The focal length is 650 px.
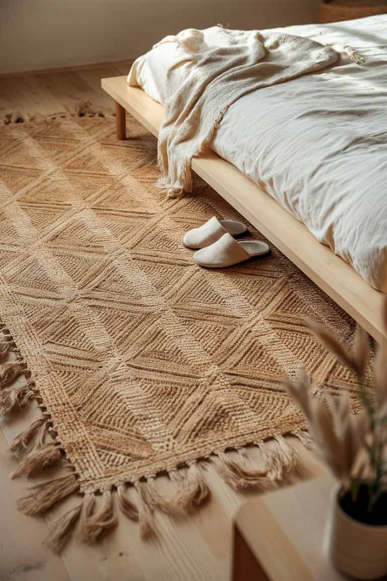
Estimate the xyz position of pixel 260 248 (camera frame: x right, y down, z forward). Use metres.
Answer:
(0.22, -0.14, 2.16)

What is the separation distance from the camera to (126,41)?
13.4ft

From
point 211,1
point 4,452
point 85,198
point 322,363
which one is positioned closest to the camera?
point 4,452

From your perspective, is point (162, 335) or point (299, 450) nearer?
point (299, 450)

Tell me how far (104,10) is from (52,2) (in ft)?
1.06

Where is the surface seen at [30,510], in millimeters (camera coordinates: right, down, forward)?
(-326, 439, 1293)

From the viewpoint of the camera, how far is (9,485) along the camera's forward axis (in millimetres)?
1353

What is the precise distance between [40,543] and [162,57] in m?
2.02

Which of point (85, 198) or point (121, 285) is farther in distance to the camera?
point (85, 198)

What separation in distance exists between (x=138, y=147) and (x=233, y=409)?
1.76 m

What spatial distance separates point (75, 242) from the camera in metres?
2.23

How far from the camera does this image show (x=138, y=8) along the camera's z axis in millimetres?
4004

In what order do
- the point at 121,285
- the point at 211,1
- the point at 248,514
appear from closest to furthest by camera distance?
the point at 248,514
the point at 121,285
the point at 211,1

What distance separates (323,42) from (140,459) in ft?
6.45

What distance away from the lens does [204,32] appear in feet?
9.11

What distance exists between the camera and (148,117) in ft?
8.66

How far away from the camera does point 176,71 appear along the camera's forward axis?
250 centimetres

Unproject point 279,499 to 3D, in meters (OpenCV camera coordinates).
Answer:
(0.12, 0.29, 0.89)

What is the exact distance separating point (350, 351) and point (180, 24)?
3.15m

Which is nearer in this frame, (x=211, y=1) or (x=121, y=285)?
(x=121, y=285)

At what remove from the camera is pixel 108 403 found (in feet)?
5.12

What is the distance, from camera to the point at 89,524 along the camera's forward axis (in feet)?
4.12

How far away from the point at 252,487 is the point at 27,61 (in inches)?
130
